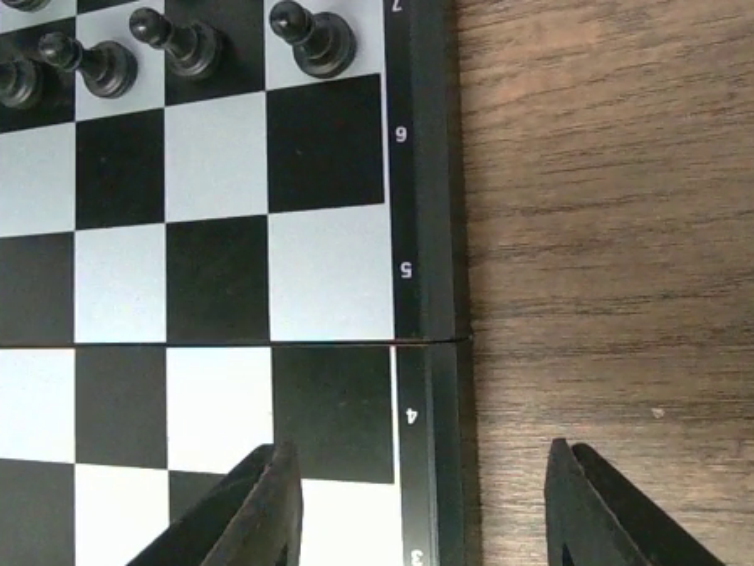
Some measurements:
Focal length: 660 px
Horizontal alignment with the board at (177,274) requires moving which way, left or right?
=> Left.
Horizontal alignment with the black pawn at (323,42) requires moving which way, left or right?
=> Left.
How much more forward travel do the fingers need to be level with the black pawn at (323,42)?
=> About 8.6 centimeters.
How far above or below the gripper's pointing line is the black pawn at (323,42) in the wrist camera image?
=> 5.0 centimeters up.
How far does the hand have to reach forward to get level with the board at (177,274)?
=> About 8.1 centimeters.
